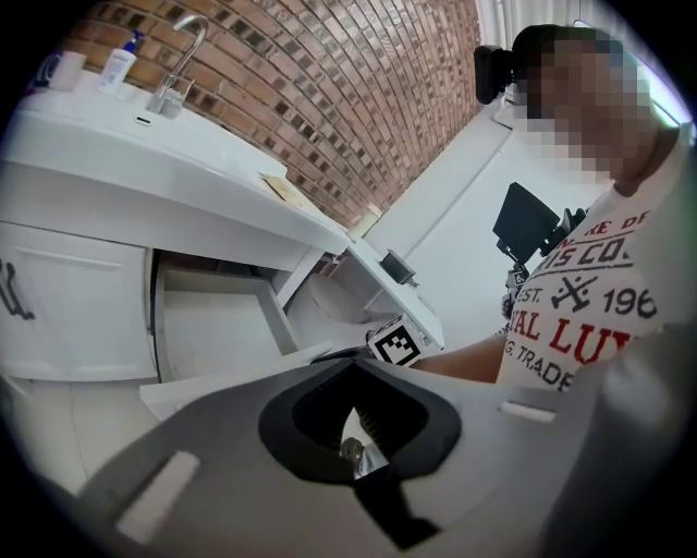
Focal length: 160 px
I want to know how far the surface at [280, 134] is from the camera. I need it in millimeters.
approximately 583 millimeters
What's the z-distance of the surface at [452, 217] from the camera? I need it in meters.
approximately 1.17 meters
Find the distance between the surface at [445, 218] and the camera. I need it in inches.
approximately 47 inches
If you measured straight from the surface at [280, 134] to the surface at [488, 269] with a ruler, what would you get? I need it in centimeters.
approximately 155 centimeters
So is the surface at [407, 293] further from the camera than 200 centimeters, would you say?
no
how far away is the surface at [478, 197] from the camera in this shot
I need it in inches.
approximately 42 inches
